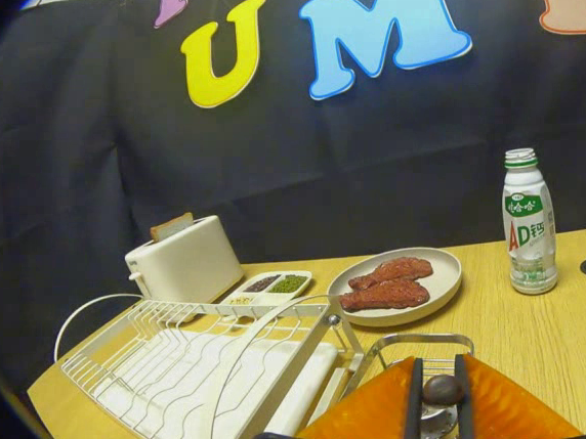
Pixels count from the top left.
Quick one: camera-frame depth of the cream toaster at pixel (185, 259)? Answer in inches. The distance between the lens and the cream toaster at pixel (185, 259) is 24.7 inches.
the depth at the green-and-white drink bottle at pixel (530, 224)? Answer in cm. The distance between the lens and the green-and-white drink bottle at pixel (530, 224) is 28.7 centimeters.
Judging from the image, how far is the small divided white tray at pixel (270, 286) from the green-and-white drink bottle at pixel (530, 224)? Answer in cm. The actual distance between the small divided white tray at pixel (270, 286) and the green-and-white drink bottle at pixel (530, 224) is close to 45.4 centimeters.
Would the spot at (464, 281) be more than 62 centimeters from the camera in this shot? no
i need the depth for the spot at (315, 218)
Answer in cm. Relative to the camera, the spot at (315, 218) sits at a depth of 73.2 centimeters.
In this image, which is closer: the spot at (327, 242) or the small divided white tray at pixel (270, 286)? Between the spot at (327, 242) and the small divided white tray at pixel (270, 286), the one that comes first in depth is the small divided white tray at pixel (270, 286).
